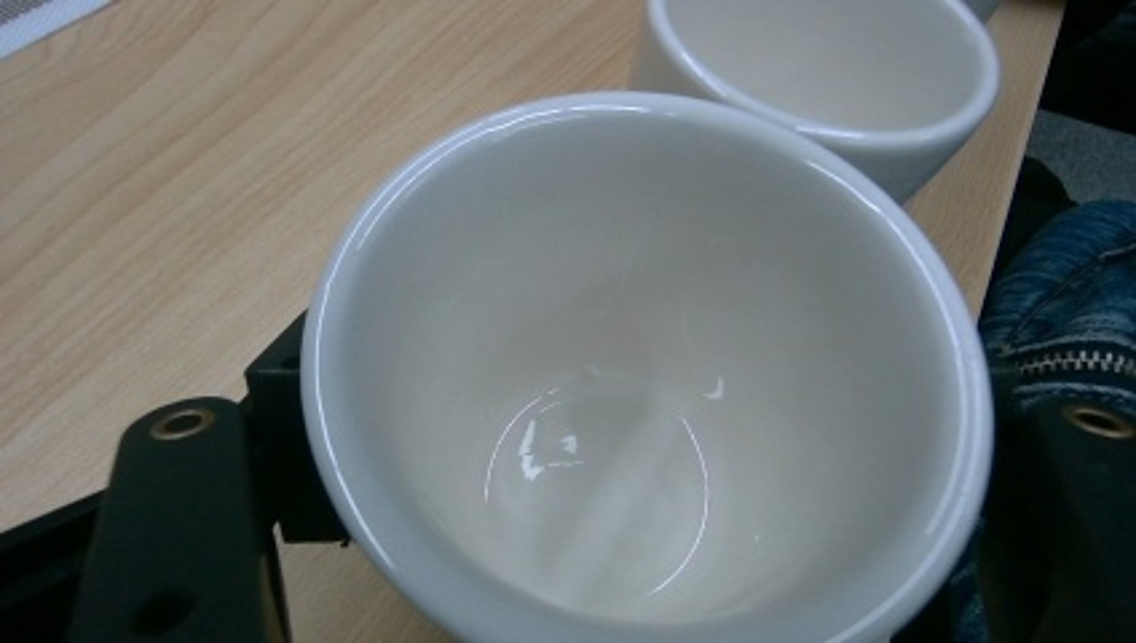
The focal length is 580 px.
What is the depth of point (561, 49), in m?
0.205
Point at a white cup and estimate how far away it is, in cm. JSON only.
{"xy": [657, 505], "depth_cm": 10.3}
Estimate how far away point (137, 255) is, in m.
0.147
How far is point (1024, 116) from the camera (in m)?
0.210
